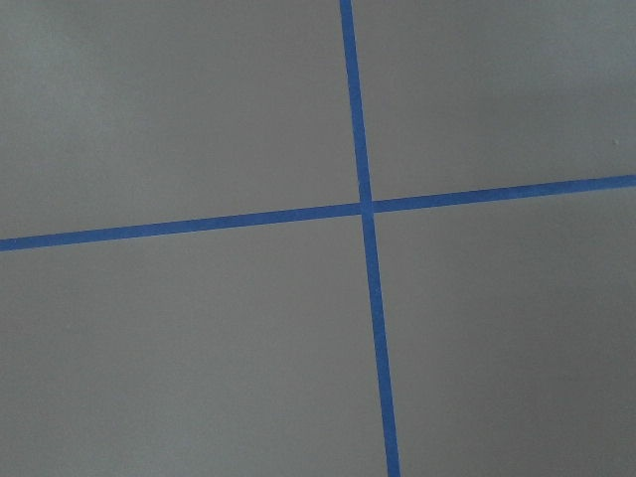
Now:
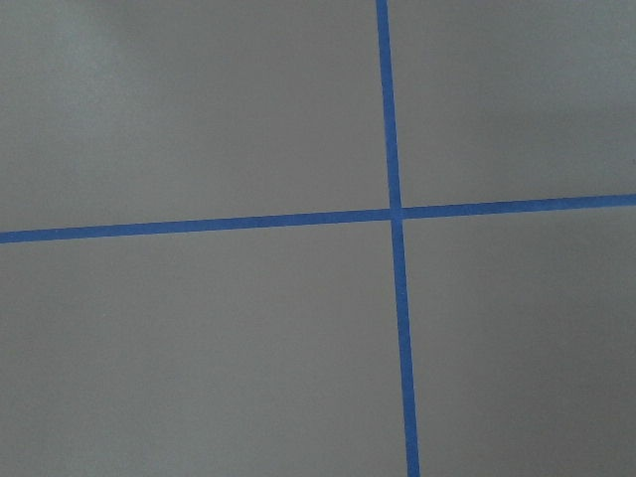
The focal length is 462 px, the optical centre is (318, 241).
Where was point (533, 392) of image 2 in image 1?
[514, 386]
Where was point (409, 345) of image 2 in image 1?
[385, 343]
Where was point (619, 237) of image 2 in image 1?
[600, 222]
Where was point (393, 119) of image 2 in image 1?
[360, 109]
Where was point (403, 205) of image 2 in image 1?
[374, 198]
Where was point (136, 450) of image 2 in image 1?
[109, 463]
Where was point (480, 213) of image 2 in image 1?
[454, 203]
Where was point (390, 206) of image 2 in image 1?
[360, 200]
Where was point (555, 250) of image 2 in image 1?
[533, 239]
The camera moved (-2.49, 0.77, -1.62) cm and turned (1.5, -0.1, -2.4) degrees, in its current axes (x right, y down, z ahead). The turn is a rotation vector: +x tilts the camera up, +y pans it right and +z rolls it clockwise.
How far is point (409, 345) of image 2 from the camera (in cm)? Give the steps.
Same point in image 1: (385, 343)
Lens distortion: small
With the camera's turn undone = (385, 343) rotated by (-1.5, 0.1, 2.4) degrees = (382, 359)
Shift in x = 382 - 409 = -27 px
Pixels from centre = 382 - 318 = 64 px
Depth = (focal length * move right - pixels from centre * move ahead) / shift = (462 * (-2.49) - 64 * (-1.62)) / (-27) = (-1150.38 - (-103.68)) / (-27) = -1046.7 / (-27) = 38.8 cm
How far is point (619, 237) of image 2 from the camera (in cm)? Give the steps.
Same point in image 1: (600, 222)
Lens distortion: small
With the camera's turn undone = (600, 222) rotated by (-1.5, 0.1, 2.4) degrees = (601, 246)
Shift in x = 601 - 619 = -18 px
Pixels from centre = 601 - 318 = 283 px
Depth = (focal length * move right - pixels from centre * move ahead) / shift = (462 * (-2.49) - 283 * (-1.62)) / (-18) = (-1150.38 - (-458.46)) / (-18) = -691.92 / (-18) = 38.4 cm
